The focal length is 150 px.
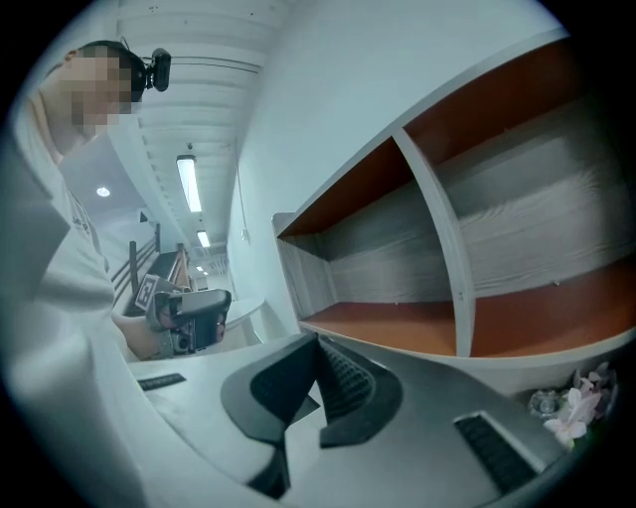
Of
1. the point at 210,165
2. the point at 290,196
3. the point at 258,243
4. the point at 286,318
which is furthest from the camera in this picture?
the point at 210,165

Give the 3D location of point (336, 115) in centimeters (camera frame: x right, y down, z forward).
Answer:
(4.5, -34.7, 29.8)

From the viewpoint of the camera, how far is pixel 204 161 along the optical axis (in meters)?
1.478

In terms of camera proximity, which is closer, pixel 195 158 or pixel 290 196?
pixel 290 196

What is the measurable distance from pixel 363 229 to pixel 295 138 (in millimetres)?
428

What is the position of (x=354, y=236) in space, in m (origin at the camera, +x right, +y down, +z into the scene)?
(0.079, -0.036, 0.325)

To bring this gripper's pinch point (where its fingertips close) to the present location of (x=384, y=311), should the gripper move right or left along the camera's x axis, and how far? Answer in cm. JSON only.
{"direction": "right", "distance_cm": 12.7}

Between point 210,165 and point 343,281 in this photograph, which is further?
point 210,165

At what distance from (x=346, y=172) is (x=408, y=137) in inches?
3.13

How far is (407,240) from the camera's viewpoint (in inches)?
9.19

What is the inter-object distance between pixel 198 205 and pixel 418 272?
8.471ft

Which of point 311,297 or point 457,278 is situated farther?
point 311,297

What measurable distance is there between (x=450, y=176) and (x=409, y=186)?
2.61 inches

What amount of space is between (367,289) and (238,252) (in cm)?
200.8

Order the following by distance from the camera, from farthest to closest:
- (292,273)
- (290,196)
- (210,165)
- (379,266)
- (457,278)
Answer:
(210,165) > (290,196) > (292,273) > (379,266) > (457,278)

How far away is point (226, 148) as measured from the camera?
4.752 ft

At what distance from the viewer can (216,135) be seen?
1222 millimetres

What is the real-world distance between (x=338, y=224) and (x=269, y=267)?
24.42 inches

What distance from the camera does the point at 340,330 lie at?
22.1 centimetres

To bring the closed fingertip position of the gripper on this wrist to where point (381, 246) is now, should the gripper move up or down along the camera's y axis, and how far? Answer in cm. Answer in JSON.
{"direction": "up", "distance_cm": 6.5}

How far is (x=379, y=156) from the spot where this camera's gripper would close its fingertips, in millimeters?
179

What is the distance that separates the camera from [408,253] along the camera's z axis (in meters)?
0.235

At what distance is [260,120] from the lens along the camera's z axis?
70.6 cm

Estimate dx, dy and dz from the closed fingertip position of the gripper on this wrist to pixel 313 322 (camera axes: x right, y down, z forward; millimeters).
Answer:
(-4, 91, 184)

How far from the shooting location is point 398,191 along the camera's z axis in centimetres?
22.8

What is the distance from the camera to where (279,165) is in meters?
0.578

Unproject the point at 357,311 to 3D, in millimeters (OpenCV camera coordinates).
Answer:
(80, 121, 294)
